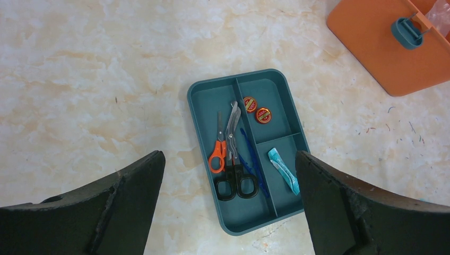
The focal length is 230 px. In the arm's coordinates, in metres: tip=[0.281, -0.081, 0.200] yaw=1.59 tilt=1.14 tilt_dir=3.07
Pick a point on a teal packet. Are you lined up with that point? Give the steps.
Teal packet: pixel (290, 178)
Where the gripper would land if it went straight down: (201, 174)
Offset right in the image ≈ 0.132 m
Offset up in the image ≈ -0.004 m
Image right, in the arm's axes = (cos(yaw), sin(yaw)) = (cos(1.59), sin(1.59)) = (-0.019, 1.000)
Image up, in the arm's axes = (-sin(yaw), cos(yaw)) = (-1.000, -0.019)
Move = offset right × image right + offset up × image up = 0.132 × (-0.019, 1.000) + (-0.004) × (-1.000, -0.019) = (0.001, 0.132) m
Goal = tip + move = (0.281, -0.081) + (0.001, 0.132) = (0.282, 0.051) m
Distance to move = √(0.001² + 0.132²) = 0.132 m
Lined up (within 0.02 m)? 0.132 ≥ 0.02, so no
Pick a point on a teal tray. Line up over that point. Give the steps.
Teal tray: pixel (245, 214)
Where the gripper would land if it went straight down: (201, 174)
Offset right in the image ≈ 0.065 m
Offset up in the image ≈ -0.054 m
Image right, in the arm's axes = (cos(yaw), sin(yaw)) = (cos(1.59), sin(1.59)) = (-0.019, 1.000)
Image up, in the arm's axes = (-sin(yaw), cos(yaw)) = (-1.000, -0.019)
Move = offset right × image right + offset up × image up = 0.065 × (-0.019, 1.000) + (-0.054) × (-1.000, -0.019) = (0.053, 0.066) m
Goal = tip + move = (0.281, -0.081) + (0.053, 0.066) = (0.334, -0.015) m
Distance to move = √(0.053² + 0.066²) = 0.085 m
Lined up to begin with (within 0.02 m)? 0.085 ≥ 0.02, so no
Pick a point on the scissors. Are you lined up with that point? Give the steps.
Scissors: pixel (219, 153)
Where the gripper would land if it went straight down: (201, 174)
Offset right in the image ≈ 0.024 m
Offset up in the image ≈ 0.030 m
Image right, in the arm's axes = (cos(yaw), sin(yaw)) = (cos(1.59), sin(1.59)) = (-0.019, 1.000)
Image up, in the arm's axes = (-sin(yaw), cos(yaw)) = (-1.000, -0.019)
Move = offset right × image right + offset up × image up = 0.024 × (-0.019, 1.000) + 0.030 × (-1.000, -0.019) = (-0.030, 0.023) m
Goal = tip + move = (0.281, -0.081) + (-0.030, 0.023) = (0.251, -0.058) m
Distance to move = √((-0.030)² + 0.023²) = 0.038 m
Lined up (within 0.02 m)? 0.038 ≥ 0.02, so no
